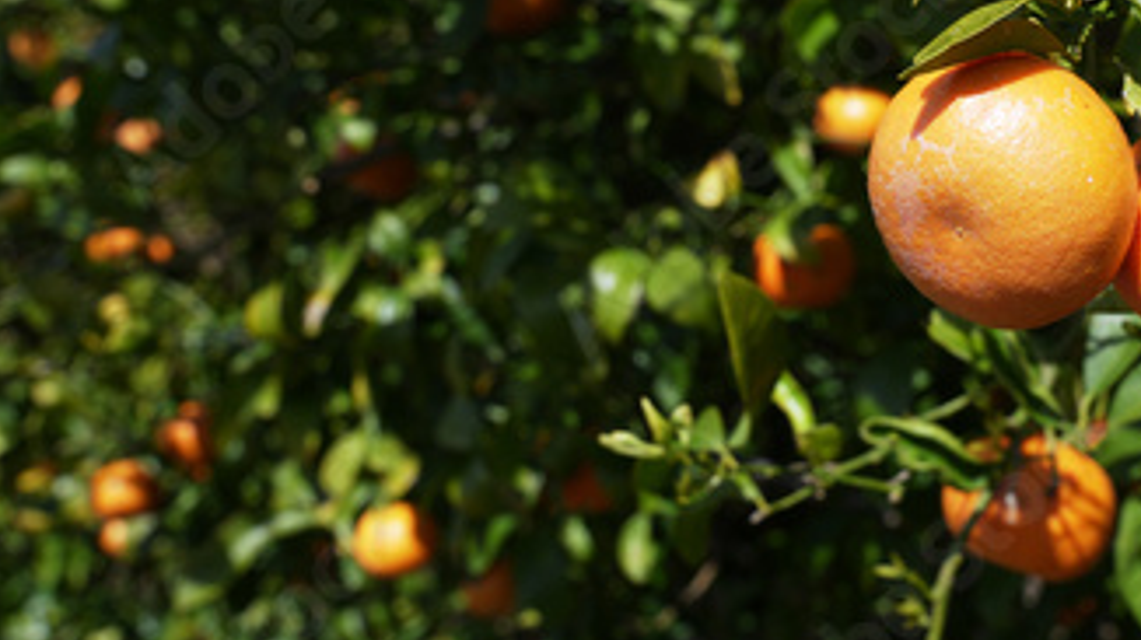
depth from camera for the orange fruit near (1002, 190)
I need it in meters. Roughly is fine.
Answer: Its depth is about 0.40 m.
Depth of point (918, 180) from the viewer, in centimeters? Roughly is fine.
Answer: Its depth is about 41 cm.
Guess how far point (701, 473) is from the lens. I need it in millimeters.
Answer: It's roughly 600 mm from the lens.
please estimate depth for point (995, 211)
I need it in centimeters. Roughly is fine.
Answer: Its depth is about 40 cm.
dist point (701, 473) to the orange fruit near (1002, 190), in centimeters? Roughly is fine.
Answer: Around 24 cm.
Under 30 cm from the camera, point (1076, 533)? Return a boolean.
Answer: False
